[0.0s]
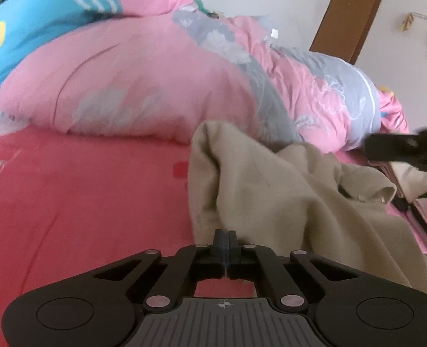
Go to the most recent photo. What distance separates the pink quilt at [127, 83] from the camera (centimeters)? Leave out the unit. 29.5
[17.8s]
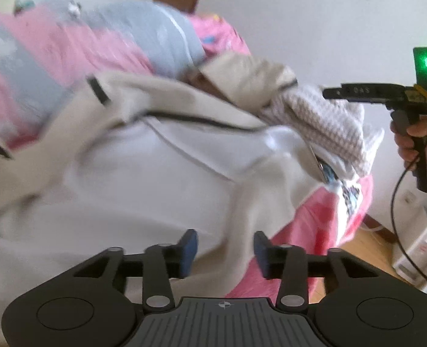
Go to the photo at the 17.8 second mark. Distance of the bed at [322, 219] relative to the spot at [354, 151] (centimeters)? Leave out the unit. 15.3
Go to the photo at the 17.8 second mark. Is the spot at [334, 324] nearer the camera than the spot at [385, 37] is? Yes
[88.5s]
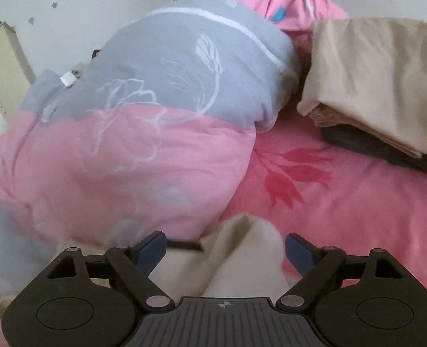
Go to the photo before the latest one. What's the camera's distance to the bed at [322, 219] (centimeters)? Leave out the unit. 31.6
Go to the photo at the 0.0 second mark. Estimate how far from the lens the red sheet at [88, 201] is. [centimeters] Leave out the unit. 22.2
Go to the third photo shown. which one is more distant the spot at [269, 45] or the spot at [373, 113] spot at [269, 45]
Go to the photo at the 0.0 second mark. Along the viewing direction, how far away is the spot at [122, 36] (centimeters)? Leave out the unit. 30.6
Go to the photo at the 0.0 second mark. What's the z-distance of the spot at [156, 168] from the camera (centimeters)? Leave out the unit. 31.0
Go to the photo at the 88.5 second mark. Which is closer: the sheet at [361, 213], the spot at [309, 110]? sheet at [361, 213]
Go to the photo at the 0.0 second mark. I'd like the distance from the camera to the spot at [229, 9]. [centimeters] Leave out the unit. 196.4
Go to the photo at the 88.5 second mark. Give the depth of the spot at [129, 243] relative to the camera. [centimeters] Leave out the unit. 22.0
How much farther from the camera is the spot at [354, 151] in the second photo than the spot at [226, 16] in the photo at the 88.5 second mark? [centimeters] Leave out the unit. 9.7
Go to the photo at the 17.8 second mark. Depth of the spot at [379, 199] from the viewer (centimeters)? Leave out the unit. 117.6
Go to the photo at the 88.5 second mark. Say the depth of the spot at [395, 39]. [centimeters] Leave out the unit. 20.7
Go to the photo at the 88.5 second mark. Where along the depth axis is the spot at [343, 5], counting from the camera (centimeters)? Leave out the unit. 84.0
